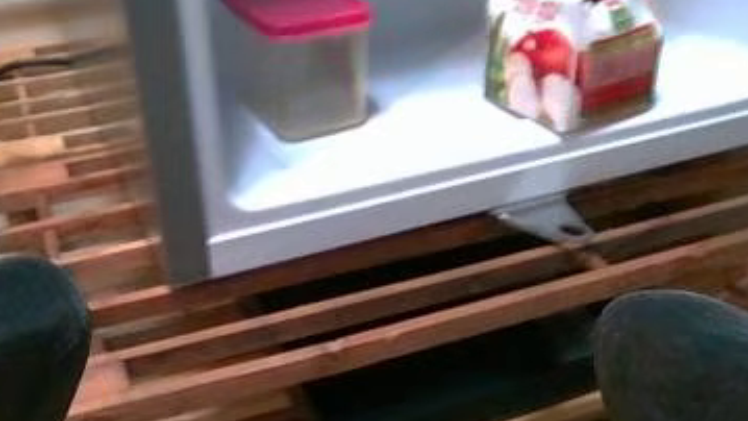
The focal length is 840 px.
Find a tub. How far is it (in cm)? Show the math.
Pixel: (296, 55)
Edge pixels: (235, 68), (366, 45)
Span in the image = √((366 - 235)² + (68 - 45)²) = 133 px
True span ≈ 7.4 cm
Depth = focal length × true span / span in the image = 840 × 7.4 / 133 = 46.7 cm
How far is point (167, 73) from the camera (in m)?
0.35
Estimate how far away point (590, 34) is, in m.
0.41
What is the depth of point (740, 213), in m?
0.45
